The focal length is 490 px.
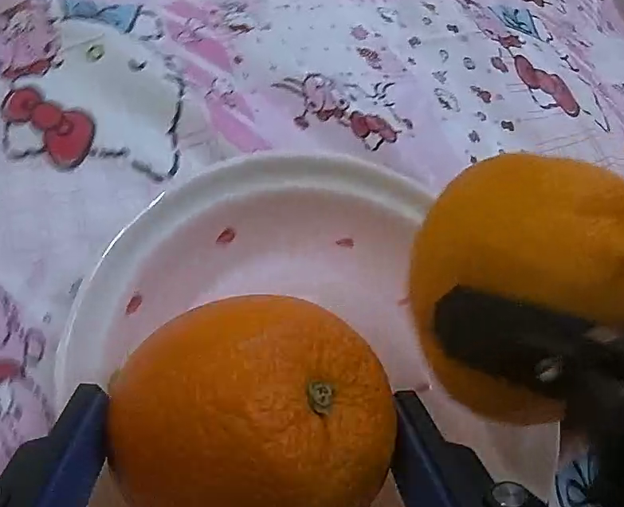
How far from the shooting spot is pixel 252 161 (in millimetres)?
200

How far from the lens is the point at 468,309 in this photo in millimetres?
118

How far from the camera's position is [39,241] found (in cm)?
17.3

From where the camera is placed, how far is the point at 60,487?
7.1 cm

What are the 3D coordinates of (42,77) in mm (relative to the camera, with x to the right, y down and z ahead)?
(-131, -90, 206)

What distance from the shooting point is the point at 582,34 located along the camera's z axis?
1.310ft

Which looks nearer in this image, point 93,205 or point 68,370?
point 68,370

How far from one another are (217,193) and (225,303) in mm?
97

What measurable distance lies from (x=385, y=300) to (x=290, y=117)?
4.05 inches

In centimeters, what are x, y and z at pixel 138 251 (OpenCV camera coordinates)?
(-6.2, -0.1, 17.0)

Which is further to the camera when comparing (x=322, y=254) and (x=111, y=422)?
(x=322, y=254)

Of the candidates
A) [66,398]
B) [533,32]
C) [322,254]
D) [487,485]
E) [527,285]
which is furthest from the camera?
[533,32]

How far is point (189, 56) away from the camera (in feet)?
0.798

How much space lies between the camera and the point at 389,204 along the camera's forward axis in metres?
0.221

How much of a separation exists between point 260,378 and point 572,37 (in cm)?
45.4

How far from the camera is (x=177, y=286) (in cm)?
18.1

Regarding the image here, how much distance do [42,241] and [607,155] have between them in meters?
0.358

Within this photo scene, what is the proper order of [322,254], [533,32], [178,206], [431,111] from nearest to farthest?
[178,206]
[322,254]
[431,111]
[533,32]

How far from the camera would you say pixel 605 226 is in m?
0.105

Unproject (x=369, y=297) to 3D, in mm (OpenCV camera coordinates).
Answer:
(25, 19, 215)

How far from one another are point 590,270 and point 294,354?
70 millimetres

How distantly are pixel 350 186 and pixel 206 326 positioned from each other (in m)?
0.134

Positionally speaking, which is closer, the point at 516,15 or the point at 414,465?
the point at 414,465
